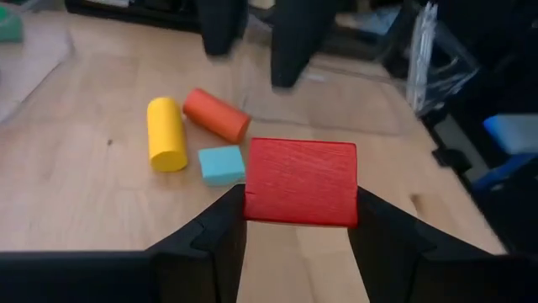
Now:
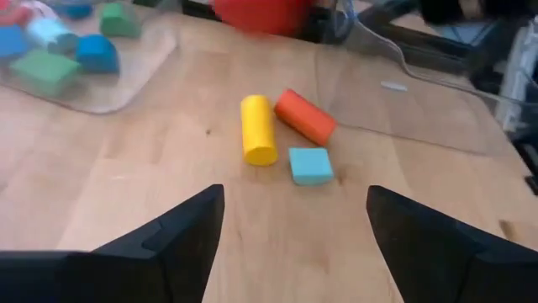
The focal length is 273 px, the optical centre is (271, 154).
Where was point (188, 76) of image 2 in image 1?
[86, 83]
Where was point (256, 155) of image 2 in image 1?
[164, 161]
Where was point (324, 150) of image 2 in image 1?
[236, 147]
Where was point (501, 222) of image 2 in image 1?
[412, 196]
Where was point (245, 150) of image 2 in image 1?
[151, 157]
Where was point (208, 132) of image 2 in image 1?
[109, 142]
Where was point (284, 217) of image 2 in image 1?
hidden
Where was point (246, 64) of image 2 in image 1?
[155, 66]
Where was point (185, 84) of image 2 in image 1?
[82, 92]
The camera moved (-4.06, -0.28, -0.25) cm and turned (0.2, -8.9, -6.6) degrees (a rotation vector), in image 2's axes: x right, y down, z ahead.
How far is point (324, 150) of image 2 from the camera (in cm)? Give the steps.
Match in image 1: (236, 147)
Lens distortion: small
Without the rotation = (236, 147) rotated by (-0.2, 8.9, 6.6) degrees = (279, 146)
Parallax in x = 279 - 324 = -45 px
Pixels from centre = 279 - 271 = 8 px
Depth = (focal length * move right - pixels from centre * move ahead) / parallax = (273 * (-4.06) - 8 * (-0.25)) / (-45) = (-1108.38 - (-2)) / (-45) = -1106.38 / (-45) = 24.6 cm
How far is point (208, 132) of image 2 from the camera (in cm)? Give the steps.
Match in image 1: (109, 142)
Lens distortion: small
Without the rotation = (109, 142) rotated by (-0.2, 8.9, 6.6) degrees = (164, 129)
Parallax in x = 164 - 208 = -44 px
Pixels from centre = 164 - 271 = -107 px
Depth = (focal length * move right - pixels from centre * move ahead) / parallax = (273 * (-4.06) - (-107) * (-0.25)) / (-44) = (-1108.38 - 26.75) / (-44) = -1135.13 / (-44) = 25.8 cm
